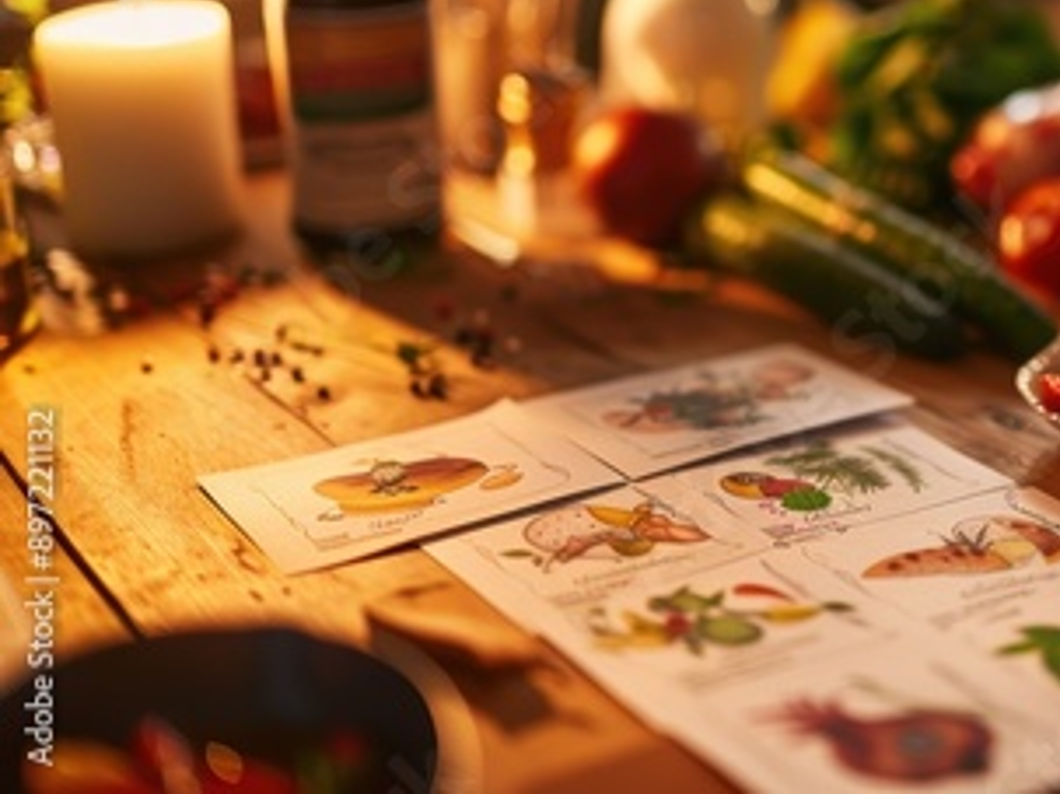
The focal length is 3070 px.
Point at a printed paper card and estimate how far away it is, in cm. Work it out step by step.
Position in the image: (404, 487)
Edges: (232, 519), (606, 466)
Size in pixels = √((606 − 232)² + (519 − 466)²) = 378 px
Real size ≈ 14.8 cm
Distance = focal length × real size / size in pixels = 3070 × 14.8 / 378 = 120.2 cm
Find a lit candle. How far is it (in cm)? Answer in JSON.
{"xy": [145, 113], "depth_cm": 142.5}
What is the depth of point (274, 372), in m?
1.32
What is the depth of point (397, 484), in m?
1.20
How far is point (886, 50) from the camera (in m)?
1.59
